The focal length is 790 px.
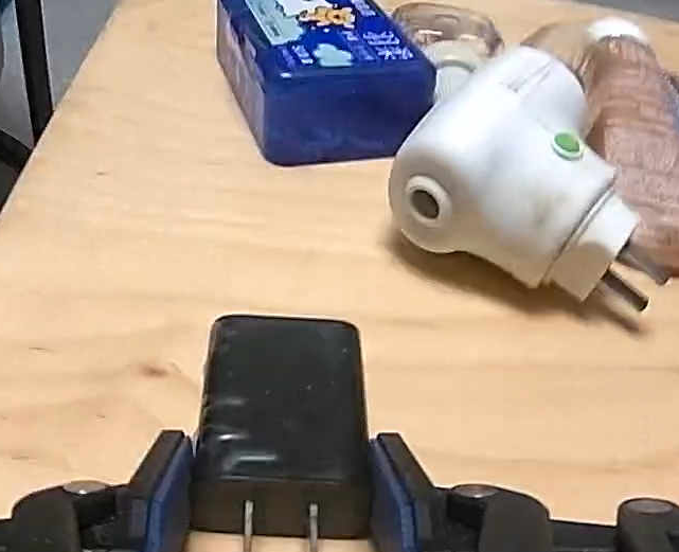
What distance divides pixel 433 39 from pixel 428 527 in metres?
0.213

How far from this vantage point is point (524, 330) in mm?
212

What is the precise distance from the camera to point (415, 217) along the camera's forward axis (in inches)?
8.28

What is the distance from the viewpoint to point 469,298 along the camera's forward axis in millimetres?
219

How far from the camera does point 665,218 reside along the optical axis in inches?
9.46

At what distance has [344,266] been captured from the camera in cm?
22.2

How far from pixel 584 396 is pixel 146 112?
17.4 centimetres

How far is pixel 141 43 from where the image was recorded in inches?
12.14

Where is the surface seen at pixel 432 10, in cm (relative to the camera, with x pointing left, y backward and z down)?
(-3.7, -29.7, -10.4)

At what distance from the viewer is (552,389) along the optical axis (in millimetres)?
197

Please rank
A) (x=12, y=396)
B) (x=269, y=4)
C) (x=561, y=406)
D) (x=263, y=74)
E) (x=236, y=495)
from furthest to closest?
(x=269, y=4) > (x=263, y=74) > (x=561, y=406) > (x=12, y=396) > (x=236, y=495)

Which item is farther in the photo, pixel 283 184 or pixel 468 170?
pixel 283 184

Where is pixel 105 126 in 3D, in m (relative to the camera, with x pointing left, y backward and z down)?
(0.080, -0.260, -0.052)

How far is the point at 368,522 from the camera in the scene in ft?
0.497

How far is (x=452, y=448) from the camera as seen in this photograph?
17.9cm

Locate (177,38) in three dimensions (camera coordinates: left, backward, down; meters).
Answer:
(0.066, -0.314, -0.099)

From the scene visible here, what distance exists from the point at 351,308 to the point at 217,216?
51 millimetres

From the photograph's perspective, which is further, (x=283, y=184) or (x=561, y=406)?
(x=283, y=184)

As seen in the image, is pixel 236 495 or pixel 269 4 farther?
pixel 269 4

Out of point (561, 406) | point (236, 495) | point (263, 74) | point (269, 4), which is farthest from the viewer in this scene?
point (269, 4)

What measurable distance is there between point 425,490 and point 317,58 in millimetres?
162

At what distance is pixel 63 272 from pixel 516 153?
0.124 m

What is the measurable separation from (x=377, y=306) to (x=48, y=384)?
0.088 meters
